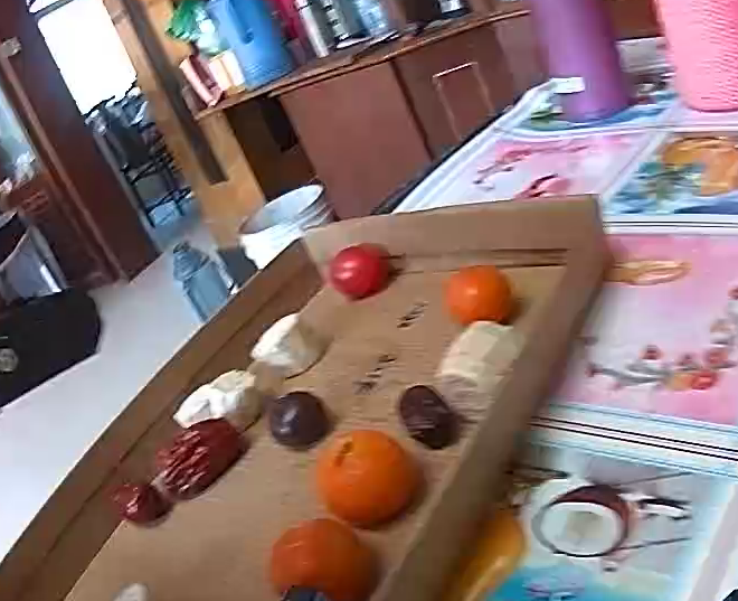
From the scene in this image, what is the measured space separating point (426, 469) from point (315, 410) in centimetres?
6.4

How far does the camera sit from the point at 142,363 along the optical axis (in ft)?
8.65

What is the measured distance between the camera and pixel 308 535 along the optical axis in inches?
8.46

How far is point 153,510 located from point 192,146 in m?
2.22

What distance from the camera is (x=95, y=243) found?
373.7cm

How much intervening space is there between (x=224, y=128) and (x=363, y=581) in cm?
212.7

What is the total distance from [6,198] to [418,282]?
4.64 metres

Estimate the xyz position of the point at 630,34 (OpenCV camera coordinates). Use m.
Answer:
(0.506, -0.572, 1.281)

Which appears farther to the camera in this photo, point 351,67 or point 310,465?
point 351,67

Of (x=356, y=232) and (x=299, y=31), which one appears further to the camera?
(x=299, y=31)

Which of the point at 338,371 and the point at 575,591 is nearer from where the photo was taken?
the point at 575,591

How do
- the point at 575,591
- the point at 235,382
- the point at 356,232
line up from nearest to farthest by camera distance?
the point at 575,591 < the point at 235,382 < the point at 356,232

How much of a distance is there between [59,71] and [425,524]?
155.62 inches

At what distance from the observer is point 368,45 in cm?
164.5

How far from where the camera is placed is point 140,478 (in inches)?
13.37

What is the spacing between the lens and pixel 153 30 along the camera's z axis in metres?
2.13

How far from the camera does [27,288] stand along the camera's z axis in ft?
12.81

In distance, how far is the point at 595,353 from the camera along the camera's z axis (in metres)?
0.28

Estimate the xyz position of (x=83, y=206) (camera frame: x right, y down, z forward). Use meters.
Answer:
(-1.610, -0.563, 3.599)

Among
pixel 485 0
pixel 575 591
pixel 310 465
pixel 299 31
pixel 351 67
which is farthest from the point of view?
pixel 299 31

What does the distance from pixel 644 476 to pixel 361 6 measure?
5.798ft

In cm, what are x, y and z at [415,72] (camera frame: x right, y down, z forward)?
(8.9, -53.5, 154.7)

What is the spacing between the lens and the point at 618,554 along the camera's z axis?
18.9cm
